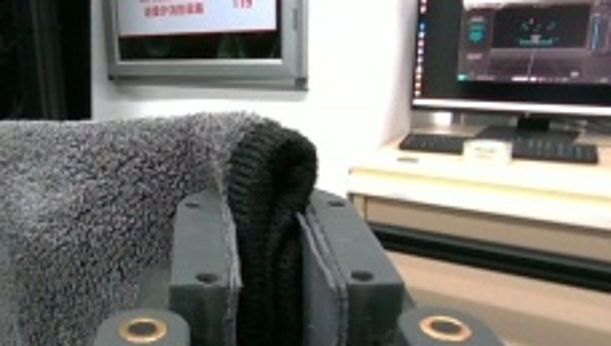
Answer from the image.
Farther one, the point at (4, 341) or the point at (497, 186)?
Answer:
The point at (497, 186)
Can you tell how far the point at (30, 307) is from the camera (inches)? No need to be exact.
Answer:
Roughly 6 inches
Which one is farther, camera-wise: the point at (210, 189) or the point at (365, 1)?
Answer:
The point at (365, 1)
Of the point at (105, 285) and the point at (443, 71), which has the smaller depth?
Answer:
The point at (105, 285)
